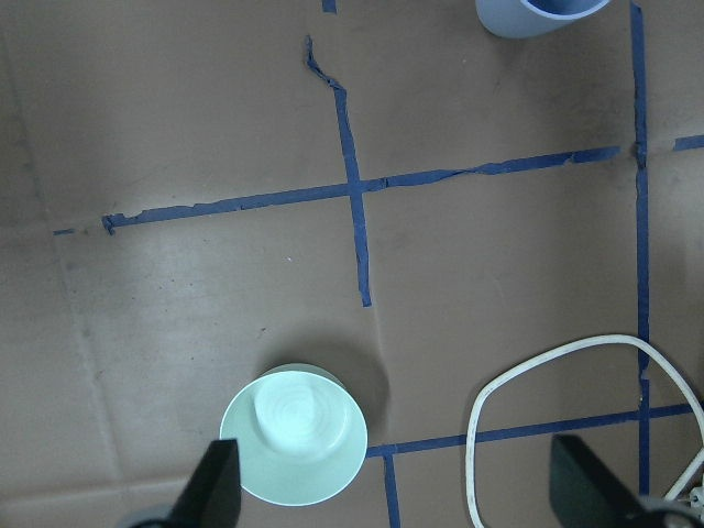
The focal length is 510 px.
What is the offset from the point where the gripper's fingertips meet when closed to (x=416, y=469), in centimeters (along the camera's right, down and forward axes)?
(4.2, 13.2, 30.7)

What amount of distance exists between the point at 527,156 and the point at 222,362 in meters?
0.309

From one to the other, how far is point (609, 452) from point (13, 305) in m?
0.543

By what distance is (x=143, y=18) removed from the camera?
38.3 cm

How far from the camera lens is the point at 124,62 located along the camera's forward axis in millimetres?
389

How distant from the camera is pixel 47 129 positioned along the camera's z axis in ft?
1.303

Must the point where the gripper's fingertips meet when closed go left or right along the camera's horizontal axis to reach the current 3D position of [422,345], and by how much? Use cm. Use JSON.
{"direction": "right", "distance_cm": 4.5}

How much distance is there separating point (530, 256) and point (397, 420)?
0.186 metres

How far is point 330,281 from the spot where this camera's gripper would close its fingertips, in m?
0.275

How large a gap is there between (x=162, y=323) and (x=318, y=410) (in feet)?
0.505

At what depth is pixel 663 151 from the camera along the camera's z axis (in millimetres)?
415

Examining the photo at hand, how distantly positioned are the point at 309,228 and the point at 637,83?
28.7 centimetres

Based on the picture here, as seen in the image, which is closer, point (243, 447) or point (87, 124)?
point (87, 124)

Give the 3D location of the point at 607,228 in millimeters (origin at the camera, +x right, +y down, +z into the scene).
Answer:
(209, -27, 426)

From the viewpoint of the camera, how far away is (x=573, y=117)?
407mm

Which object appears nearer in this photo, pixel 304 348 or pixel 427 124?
pixel 427 124

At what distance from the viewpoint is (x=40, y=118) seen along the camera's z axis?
39.5 cm

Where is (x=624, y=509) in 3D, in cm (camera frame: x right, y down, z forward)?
(5.8, 5.4, 11.0)

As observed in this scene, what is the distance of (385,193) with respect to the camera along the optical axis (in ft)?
1.362

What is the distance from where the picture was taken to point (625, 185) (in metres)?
0.419

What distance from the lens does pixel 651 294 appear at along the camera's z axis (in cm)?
43.9

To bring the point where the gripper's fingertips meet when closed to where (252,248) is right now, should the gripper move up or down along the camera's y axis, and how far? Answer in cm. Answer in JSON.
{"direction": "up", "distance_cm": 7.0}

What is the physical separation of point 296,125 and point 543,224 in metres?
0.219

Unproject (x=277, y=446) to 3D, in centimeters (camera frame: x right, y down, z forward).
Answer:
(-7.2, 16.6, 45.4)

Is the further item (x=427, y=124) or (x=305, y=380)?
(x=305, y=380)
